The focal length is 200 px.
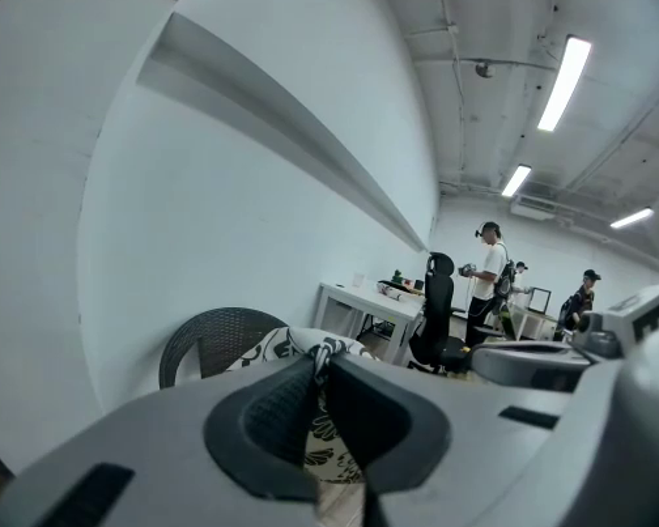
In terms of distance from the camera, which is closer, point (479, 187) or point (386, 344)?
point (386, 344)

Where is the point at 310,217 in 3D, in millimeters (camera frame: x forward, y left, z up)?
(1042, 102, 248)

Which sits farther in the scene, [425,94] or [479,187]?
[479,187]

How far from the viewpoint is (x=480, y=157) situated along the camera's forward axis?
290.2cm

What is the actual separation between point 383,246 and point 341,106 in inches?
63.64

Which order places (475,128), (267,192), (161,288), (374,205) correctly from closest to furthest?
(161,288) → (267,192) → (374,205) → (475,128)

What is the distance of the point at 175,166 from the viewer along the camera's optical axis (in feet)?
1.50

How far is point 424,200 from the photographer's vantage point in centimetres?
285.6

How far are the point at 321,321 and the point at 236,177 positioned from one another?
1010mm

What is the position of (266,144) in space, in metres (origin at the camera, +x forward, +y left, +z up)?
(0.695, 0.253, 0.483)

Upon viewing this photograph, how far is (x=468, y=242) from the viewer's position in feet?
14.46

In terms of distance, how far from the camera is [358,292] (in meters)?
1.30

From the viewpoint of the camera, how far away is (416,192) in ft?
7.47

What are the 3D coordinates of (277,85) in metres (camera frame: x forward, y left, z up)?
(0.498, 0.164, 0.589)

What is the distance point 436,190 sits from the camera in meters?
3.89

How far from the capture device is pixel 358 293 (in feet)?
4.11

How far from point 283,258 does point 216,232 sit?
1.214 feet

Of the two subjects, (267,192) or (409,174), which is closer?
(267,192)

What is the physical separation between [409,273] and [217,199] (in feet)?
13.25

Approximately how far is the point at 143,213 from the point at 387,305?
119.0 cm

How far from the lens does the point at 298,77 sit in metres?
0.53

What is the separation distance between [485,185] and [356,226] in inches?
170.39

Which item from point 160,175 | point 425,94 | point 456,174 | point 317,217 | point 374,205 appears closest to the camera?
point 160,175
